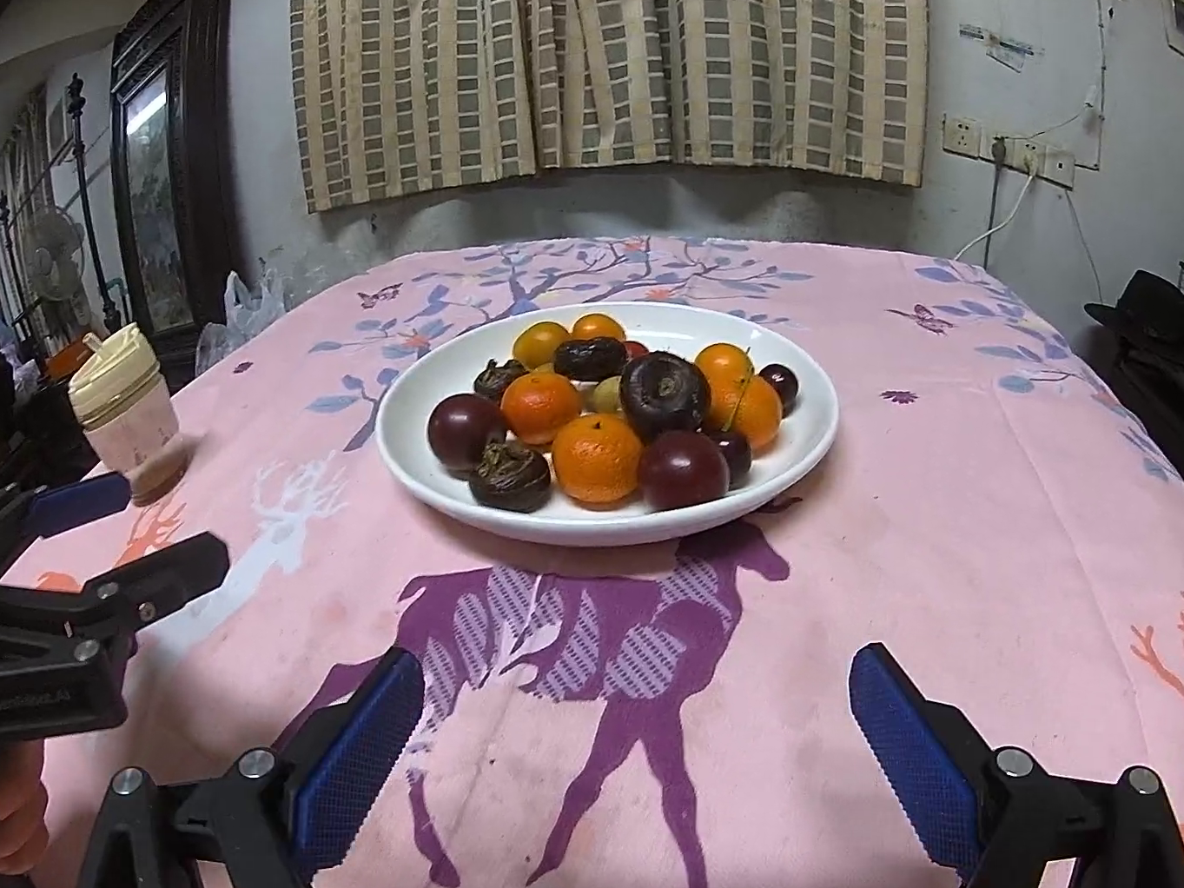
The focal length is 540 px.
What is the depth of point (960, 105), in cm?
72.8
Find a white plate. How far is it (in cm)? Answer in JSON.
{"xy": [680, 330], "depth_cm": 37.8}
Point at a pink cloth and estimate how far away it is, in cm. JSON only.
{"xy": [603, 820], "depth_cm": 14.3}
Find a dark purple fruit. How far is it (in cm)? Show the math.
Position in the image: (680, 467)
Endpoints: (638, 479), (723, 458)
Apparent size = √((723 − 638)² + (479 − 458)²) = 88 px
Real size ≈ 3.6 cm
Distance = focal length × real size / apparent size = 540 × 3.6 / 88 = 22.1 cm
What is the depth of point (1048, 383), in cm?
32.6
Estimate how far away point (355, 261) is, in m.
1.194
